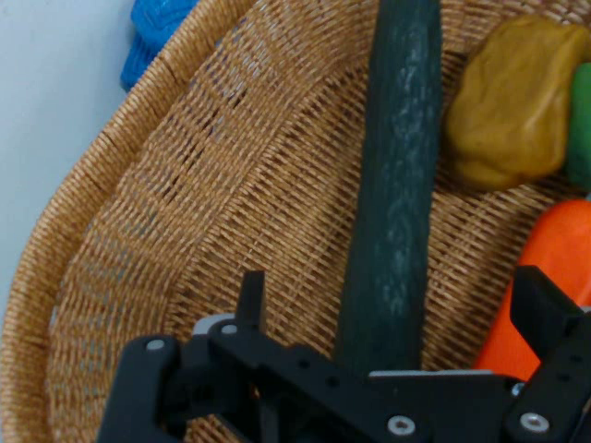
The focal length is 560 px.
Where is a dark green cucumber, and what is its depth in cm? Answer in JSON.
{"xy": [382, 305], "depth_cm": 23.2}
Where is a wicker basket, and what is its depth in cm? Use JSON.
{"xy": [220, 174], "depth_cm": 31.7}
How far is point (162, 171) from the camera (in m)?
0.297
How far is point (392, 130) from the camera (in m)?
0.251
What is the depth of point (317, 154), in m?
0.320
